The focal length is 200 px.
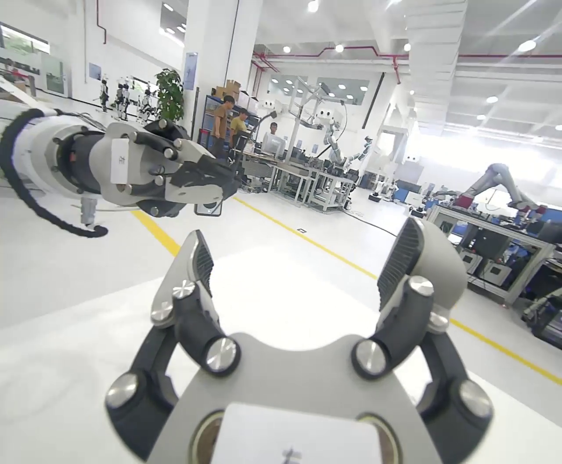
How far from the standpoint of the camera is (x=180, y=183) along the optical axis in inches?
5.54

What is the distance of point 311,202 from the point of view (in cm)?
442.2

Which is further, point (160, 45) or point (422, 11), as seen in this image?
point (160, 45)

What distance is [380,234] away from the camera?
4014 mm

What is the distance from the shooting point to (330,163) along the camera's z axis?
4371 mm

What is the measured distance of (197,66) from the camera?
413.2cm

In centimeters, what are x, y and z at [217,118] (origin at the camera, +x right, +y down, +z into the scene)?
(-174.3, -212.3, 420.3)

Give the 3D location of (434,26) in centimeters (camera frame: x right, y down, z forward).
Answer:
(239.7, -334.1, 342.8)

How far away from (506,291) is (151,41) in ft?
29.583

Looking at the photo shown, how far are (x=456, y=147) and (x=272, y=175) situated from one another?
17.754 ft

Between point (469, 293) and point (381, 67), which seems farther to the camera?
point (381, 67)

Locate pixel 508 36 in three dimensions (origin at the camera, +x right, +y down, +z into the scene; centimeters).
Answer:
(394.3, -338.1, 363.2)

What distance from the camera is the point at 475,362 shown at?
1441 millimetres

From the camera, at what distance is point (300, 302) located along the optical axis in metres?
0.501

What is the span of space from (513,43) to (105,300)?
21.668 feet

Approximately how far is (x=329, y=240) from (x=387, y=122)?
16.546 feet

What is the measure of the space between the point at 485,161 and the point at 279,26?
6.593 m

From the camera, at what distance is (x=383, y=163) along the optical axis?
245.76 inches

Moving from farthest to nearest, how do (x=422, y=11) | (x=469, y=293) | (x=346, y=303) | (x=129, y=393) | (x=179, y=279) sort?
1. (x=422, y=11)
2. (x=469, y=293)
3. (x=346, y=303)
4. (x=179, y=279)
5. (x=129, y=393)

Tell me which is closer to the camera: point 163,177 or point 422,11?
point 163,177

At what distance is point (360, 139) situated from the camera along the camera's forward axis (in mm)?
5417

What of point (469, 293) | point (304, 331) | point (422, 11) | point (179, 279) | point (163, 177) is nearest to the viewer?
point (179, 279)

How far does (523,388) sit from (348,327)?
1.910 m
